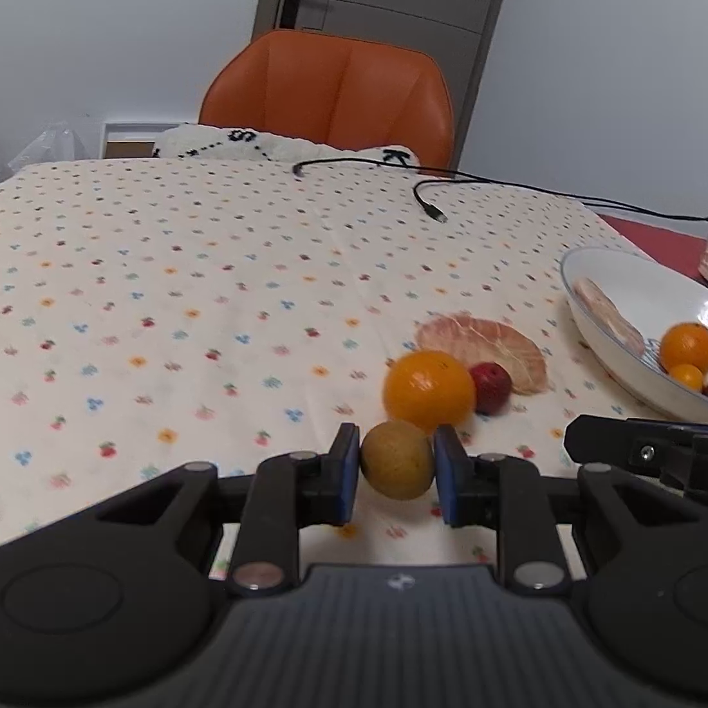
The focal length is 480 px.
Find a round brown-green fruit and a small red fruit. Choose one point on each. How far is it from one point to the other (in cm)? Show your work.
Round brown-green fruit: at (396, 448), depth ≈ 13.4 cm
Small red fruit: at (492, 381), depth ≈ 22.1 cm
Difference in the image plane ≈ 4.5 cm
Depth difference = 22.1 − 13.4 = 8.7 cm
Straight-line distance = √(difference in the image plane² + depth difference²) = √(4.5² + 8.7²) = 9.8 cm
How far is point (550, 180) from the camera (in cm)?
137.8
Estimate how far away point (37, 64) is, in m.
1.094
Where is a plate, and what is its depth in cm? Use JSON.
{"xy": [653, 297], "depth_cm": 36.0}
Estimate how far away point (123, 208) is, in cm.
32.9
